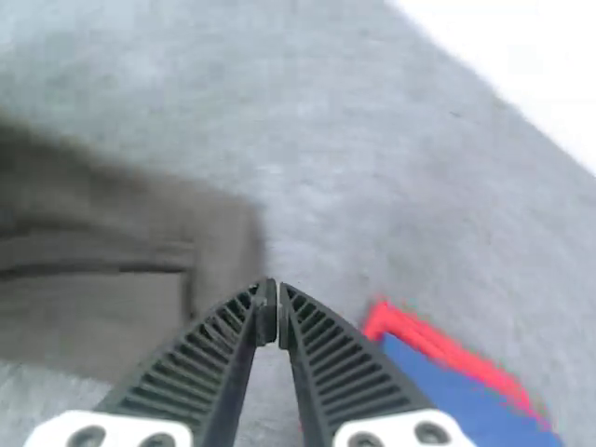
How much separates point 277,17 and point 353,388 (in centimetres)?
27.7

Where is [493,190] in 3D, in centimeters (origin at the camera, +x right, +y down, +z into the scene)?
(15.4, -2.8, 34.9)

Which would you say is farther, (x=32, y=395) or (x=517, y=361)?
(x=517, y=361)

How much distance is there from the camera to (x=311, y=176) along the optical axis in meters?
0.302

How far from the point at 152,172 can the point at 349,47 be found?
0.554 feet

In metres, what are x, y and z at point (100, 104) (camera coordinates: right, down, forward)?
(-0.128, -0.074, 0.260)

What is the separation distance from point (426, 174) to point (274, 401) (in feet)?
0.665

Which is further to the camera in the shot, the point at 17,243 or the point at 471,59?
the point at 471,59

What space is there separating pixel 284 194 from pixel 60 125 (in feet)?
0.472

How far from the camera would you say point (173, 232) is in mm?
272

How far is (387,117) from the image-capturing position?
321mm

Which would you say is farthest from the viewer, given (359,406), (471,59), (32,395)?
(471,59)

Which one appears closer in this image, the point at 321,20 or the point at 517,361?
the point at 321,20

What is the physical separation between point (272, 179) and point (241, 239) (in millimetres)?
47

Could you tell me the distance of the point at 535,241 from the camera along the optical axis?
36.1 centimetres

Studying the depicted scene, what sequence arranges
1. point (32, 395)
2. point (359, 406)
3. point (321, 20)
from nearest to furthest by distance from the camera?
point (359, 406), point (32, 395), point (321, 20)

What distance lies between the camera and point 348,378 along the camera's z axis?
0.090 m

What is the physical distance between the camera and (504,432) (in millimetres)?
288

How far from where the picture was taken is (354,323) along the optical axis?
30.7 cm

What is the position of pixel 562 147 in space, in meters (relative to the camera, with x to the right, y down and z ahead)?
(0.225, -0.068, 0.372)

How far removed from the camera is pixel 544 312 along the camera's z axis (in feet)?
1.188

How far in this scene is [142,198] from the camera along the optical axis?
267 mm

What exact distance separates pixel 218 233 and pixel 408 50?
0.665 feet
